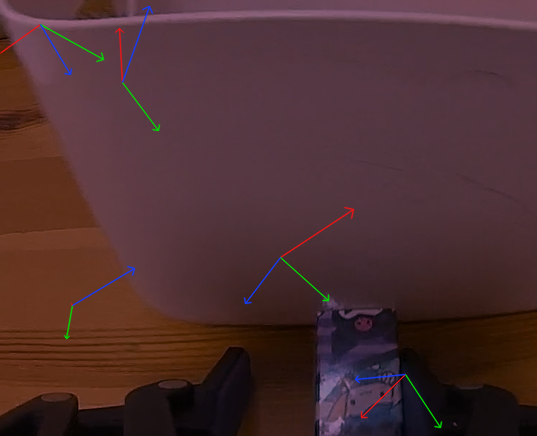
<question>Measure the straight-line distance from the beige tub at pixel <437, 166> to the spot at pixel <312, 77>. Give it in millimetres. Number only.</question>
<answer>33</answer>
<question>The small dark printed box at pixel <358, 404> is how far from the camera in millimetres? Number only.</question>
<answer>122</answer>
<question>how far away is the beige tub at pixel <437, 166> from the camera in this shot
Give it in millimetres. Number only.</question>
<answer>101</answer>
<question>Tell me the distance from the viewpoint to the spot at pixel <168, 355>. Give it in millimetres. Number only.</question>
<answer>171</answer>
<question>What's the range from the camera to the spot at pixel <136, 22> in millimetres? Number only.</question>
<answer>79</answer>
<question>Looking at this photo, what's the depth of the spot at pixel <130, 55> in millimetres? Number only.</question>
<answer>84</answer>
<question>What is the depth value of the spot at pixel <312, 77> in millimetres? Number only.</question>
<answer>86</answer>
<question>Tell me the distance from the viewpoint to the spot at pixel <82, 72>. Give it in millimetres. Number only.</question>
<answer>89</answer>
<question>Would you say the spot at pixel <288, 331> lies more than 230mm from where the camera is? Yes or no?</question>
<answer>no</answer>
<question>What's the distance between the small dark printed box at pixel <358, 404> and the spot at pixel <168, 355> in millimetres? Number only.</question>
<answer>73</answer>
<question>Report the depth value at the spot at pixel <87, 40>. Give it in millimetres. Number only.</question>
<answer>83</answer>
